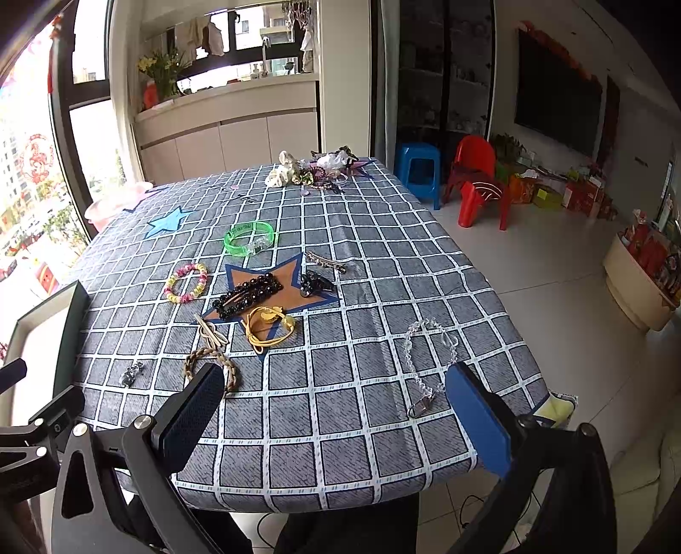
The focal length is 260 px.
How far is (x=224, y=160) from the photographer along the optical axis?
1323mm

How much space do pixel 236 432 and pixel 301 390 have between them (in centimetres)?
6.6

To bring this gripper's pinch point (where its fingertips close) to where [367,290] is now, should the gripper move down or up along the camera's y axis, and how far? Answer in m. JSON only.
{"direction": "up", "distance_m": 0.037}

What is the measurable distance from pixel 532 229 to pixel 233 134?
211.9 cm

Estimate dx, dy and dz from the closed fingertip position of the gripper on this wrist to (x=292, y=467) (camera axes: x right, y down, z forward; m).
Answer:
(-0.031, 0.091, 0.029)

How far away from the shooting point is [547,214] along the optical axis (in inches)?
68.33

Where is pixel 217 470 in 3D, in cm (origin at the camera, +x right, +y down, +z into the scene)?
(-8.9, 13.6, 15.1)

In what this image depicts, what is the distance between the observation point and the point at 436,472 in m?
0.148

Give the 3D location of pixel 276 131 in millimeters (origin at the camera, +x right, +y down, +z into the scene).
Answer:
(-325, -908, 1269)

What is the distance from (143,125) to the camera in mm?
1003

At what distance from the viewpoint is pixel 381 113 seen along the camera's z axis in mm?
1180

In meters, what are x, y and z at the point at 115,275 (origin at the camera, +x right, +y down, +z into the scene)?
(-0.364, -0.026, 0.326)

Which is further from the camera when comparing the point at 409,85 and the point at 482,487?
the point at 409,85

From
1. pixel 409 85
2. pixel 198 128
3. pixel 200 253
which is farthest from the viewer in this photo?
pixel 409 85

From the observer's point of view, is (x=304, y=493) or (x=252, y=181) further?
(x=252, y=181)

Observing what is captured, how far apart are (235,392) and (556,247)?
2.081m

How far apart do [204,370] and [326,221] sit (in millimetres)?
346

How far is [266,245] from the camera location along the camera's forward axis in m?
0.356

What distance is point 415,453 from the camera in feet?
0.533

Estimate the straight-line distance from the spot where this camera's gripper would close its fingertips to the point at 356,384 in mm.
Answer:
92

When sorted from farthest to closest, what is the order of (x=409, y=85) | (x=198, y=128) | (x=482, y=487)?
(x=409, y=85)
(x=198, y=128)
(x=482, y=487)

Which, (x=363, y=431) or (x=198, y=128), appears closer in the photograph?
(x=363, y=431)

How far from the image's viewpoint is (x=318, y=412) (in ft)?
0.636

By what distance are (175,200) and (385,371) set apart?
0.606m

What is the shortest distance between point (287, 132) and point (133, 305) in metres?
1.368

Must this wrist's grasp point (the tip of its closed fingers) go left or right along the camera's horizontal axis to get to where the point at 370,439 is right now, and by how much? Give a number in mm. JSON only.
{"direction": "right", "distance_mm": 27}

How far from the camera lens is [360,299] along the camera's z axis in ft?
0.918
